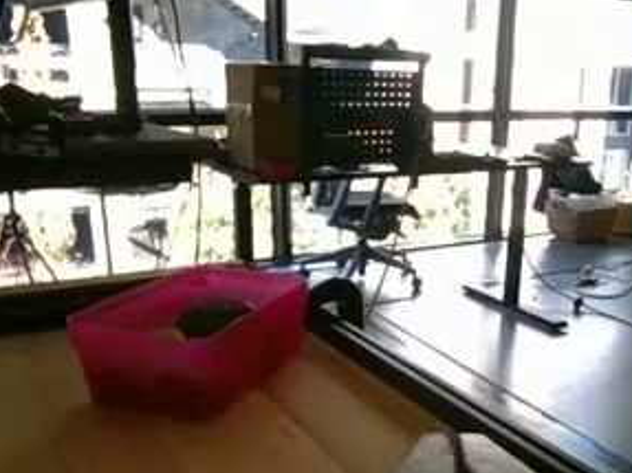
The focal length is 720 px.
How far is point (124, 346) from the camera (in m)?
0.514
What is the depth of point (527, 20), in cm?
472.3
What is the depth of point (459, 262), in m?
4.379
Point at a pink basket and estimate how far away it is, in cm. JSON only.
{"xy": [155, 372], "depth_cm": 51.5}
